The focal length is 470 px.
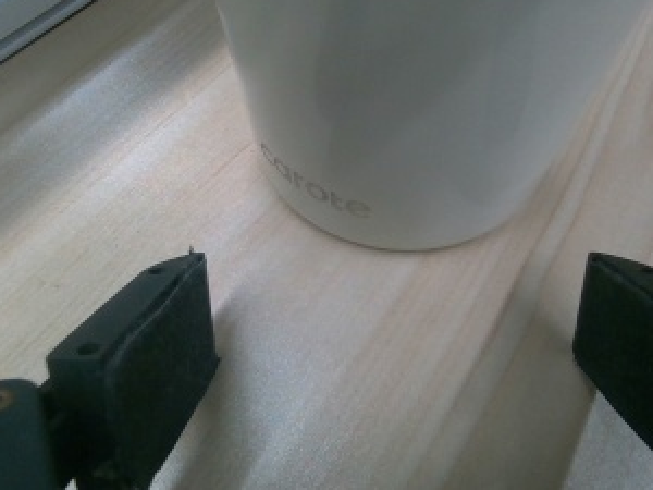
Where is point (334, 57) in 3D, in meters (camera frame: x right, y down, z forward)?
(0.001, -0.030, 0.077)

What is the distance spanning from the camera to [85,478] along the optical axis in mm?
66

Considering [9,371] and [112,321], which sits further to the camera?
[9,371]

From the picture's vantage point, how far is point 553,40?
7.1 centimetres

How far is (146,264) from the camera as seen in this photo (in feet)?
0.414

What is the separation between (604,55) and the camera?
8.4cm

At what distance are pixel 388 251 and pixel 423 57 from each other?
6.1 centimetres

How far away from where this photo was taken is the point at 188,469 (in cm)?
10.2

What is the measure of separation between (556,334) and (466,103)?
2.57 inches

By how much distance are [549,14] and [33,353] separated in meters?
0.128

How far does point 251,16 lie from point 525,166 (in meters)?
0.066

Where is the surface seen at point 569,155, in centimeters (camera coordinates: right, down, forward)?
(7.3, -2.7, 13.8)

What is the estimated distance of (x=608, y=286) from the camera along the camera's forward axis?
0.269 ft

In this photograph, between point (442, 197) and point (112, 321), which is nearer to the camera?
point (112, 321)

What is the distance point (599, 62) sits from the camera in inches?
3.34

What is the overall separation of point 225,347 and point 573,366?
83 millimetres

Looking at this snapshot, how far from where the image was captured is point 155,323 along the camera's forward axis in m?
0.073

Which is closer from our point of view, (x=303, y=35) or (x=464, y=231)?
(x=303, y=35)

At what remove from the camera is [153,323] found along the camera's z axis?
0.236 ft

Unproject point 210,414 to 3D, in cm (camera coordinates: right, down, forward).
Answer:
(-2.6, 3.8, 10.7)

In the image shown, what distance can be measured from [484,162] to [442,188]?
10mm
